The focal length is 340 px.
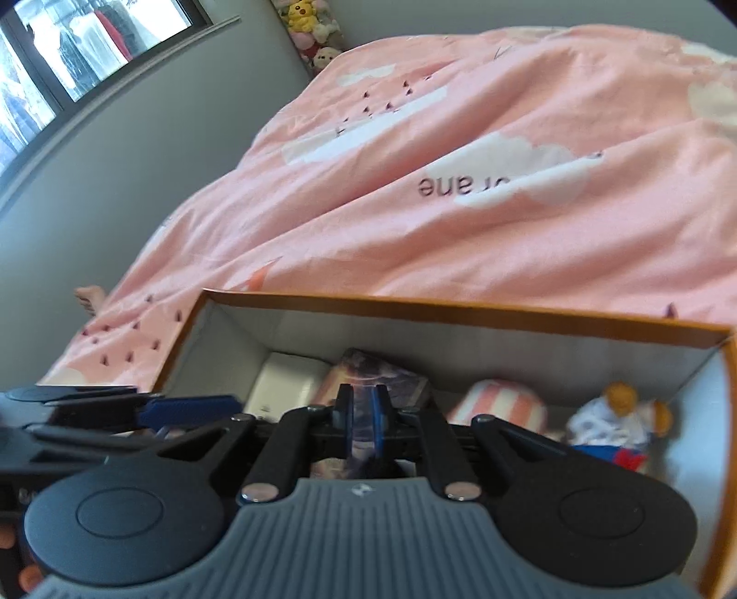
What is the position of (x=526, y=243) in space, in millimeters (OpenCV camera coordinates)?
(127, -52, 243)

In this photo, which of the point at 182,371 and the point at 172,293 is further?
the point at 172,293

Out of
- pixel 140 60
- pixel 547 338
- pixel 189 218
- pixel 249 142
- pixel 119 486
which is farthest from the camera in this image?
pixel 249 142

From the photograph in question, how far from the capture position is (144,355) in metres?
0.34

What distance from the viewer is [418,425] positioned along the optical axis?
92mm

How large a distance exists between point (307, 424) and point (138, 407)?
116mm

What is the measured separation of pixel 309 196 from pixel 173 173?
1.20m

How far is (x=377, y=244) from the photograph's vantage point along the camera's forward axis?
28.6 centimetres

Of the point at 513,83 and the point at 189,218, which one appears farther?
the point at 189,218

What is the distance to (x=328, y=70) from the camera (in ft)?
2.18

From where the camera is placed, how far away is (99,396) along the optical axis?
0.15 meters

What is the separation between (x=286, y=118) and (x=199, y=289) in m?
0.43

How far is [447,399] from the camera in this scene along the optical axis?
216 mm

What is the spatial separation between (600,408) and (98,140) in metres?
1.48

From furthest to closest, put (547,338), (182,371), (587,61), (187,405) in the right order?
(587,61) → (182,371) → (187,405) → (547,338)

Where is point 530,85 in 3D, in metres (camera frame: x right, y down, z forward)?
(0.172, -0.229, 0.266)

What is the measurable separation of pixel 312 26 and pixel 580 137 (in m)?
1.82

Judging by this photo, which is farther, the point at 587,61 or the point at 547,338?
the point at 587,61

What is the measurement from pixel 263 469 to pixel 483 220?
0.25 m

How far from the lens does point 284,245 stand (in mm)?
332

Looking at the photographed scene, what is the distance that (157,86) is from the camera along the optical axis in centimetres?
100.4

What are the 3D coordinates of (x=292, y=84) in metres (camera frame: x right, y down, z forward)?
(-0.388, -1.264, 1.599)

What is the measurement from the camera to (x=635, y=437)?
0.384 ft
